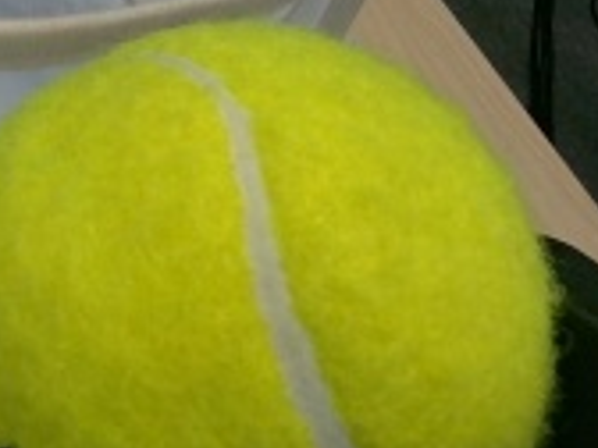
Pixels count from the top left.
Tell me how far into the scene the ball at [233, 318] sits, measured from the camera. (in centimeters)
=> 6
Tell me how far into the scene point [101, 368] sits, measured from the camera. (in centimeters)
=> 6
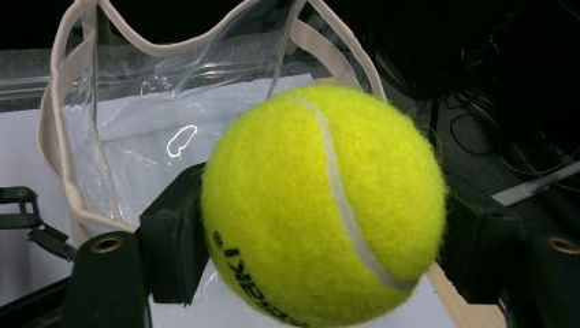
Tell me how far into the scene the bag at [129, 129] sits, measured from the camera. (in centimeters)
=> 39
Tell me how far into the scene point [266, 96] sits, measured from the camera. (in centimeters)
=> 48
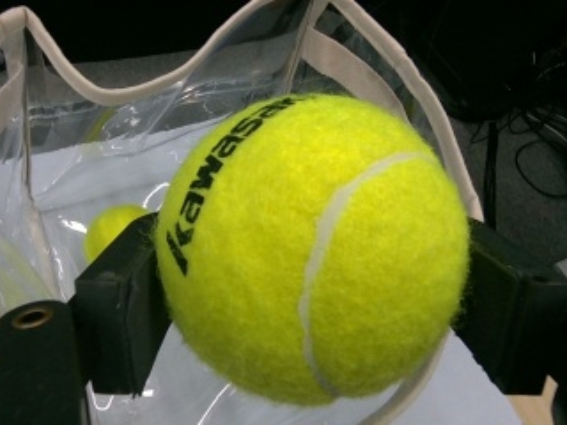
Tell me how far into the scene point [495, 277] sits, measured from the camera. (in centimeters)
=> 8
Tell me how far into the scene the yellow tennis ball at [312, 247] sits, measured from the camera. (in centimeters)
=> 6
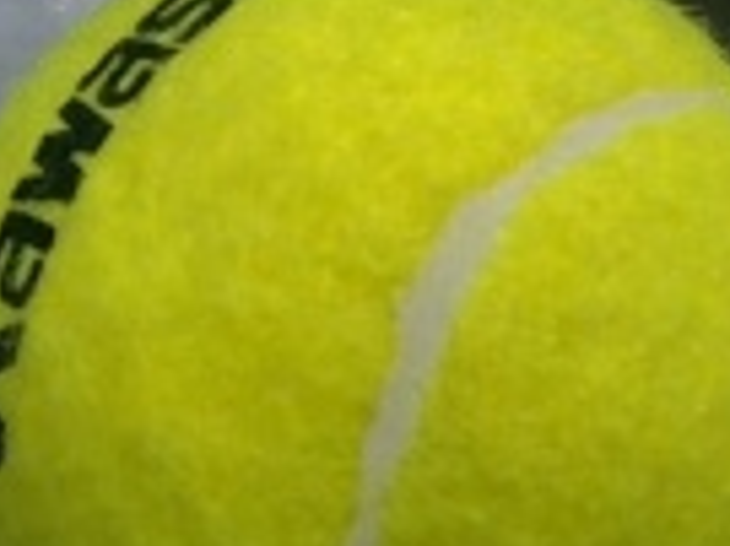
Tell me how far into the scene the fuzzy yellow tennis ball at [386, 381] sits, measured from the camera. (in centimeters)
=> 6
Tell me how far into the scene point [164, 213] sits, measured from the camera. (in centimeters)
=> 7
